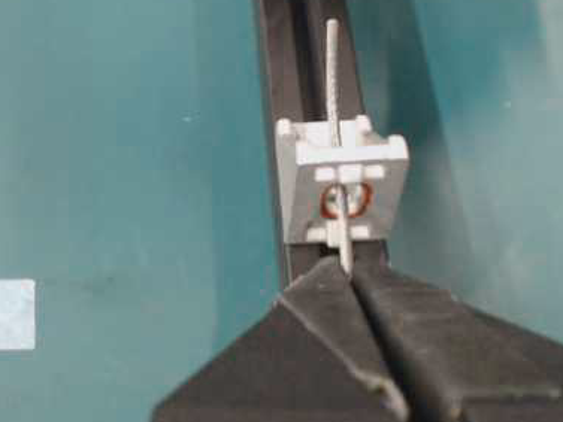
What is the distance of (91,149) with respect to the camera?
0.243 meters

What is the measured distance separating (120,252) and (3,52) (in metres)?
0.071

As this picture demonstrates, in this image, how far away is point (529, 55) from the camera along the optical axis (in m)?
0.267

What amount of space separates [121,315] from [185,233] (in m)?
0.026

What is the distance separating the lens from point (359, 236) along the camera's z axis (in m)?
0.192

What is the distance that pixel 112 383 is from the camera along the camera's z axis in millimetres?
208

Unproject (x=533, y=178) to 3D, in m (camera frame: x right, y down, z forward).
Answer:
(0.062, -0.008, 0.245)

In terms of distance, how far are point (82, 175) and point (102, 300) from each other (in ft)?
0.118

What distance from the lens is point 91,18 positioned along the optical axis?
26.7 centimetres

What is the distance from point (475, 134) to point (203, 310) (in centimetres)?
8.5

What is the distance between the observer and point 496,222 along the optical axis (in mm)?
237

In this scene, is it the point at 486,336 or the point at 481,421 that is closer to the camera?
the point at 481,421

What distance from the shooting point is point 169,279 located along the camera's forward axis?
0.732 ft

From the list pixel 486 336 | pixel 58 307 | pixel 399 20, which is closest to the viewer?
pixel 486 336

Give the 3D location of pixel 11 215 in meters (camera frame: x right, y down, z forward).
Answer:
(-0.065, 0.001, 0.231)

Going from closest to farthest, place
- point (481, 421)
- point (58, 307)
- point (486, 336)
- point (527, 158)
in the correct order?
point (481, 421) → point (486, 336) → point (58, 307) → point (527, 158)

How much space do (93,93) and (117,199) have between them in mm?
34

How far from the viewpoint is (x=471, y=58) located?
26.5cm

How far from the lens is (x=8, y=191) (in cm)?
23.4

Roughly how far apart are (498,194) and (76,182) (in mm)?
103

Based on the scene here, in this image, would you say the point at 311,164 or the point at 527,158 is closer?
the point at 311,164

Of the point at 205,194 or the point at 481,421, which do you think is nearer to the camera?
the point at 481,421

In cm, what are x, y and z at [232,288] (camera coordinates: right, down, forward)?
(-1.1, 1.8, 22.3)
